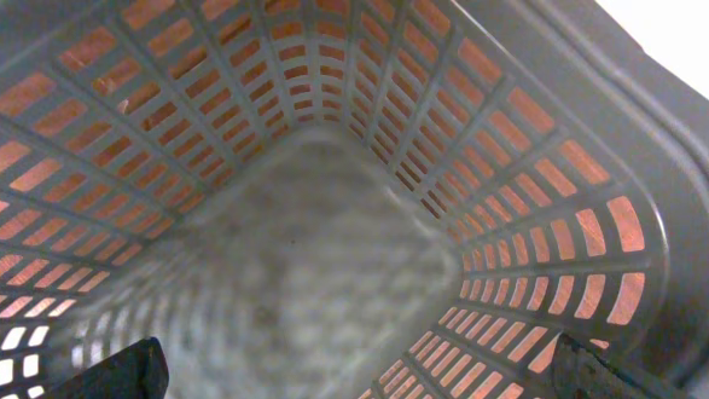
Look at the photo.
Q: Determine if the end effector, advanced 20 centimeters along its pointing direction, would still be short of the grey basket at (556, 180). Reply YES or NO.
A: NO
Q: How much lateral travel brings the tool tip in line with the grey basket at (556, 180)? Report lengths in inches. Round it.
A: Around 4 inches to the right.
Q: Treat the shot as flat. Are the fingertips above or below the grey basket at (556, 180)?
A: The fingertips appear below the grey basket at (556, 180) in the shot.
